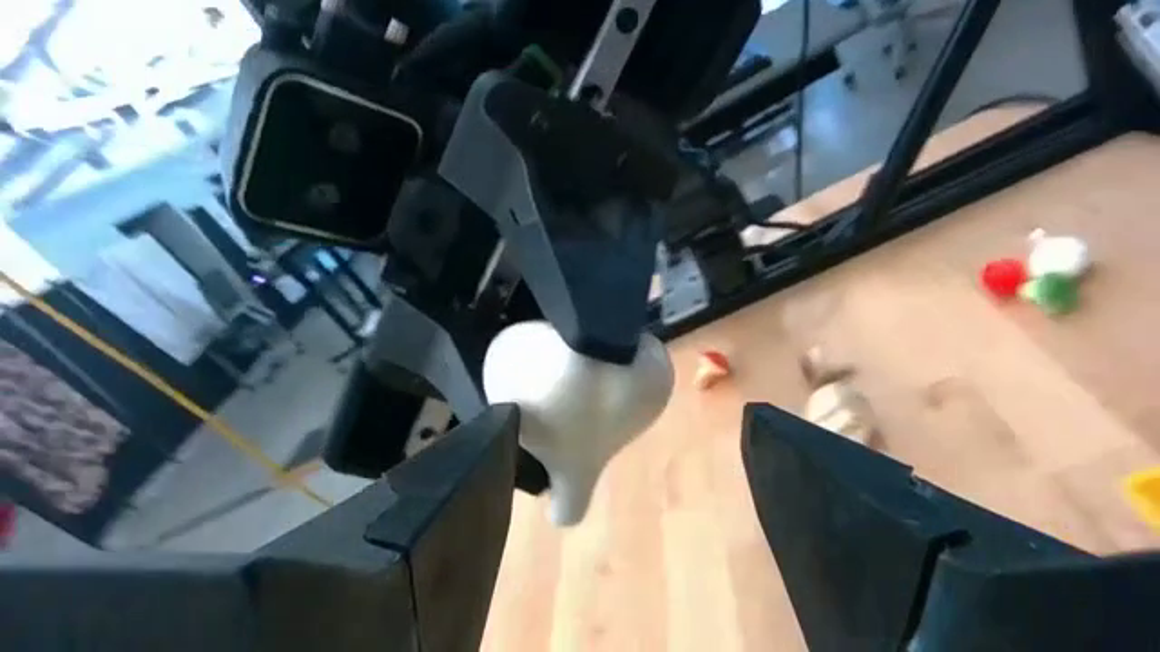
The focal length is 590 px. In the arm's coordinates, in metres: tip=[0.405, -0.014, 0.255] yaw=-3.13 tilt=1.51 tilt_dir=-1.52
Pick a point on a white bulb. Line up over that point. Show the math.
White bulb: pixel (589, 401)
Going straight down, the gripper lands at: (639, 434)
Offset right in the picture ≈ -0.004 m
Offset up in the picture ≈ -0.001 m
Picture right, in the arm's axes = (cos(yaw), sin(yaw)) = (cos(-3.13), sin(-3.13)) = (-1.000, -0.012)
Picture up, in the arm's axes = (-sin(yaw), cos(yaw)) = (0.012, -1.000)
Move = offset right × picture right + offset up × picture up = -0.004 × (-1.000, -0.012) + (-0.001) × (0.012, -1.000) = (0.004, 0.001) m
Target = tip + move = (0.405, -0.014) + (0.004, 0.001) = (0.409, -0.013) m
Distance to move = √(0.004² + 0.001²) = 0.004 m
Already lined up (within 0.02 m)? 0.004 < 0.02, so yes
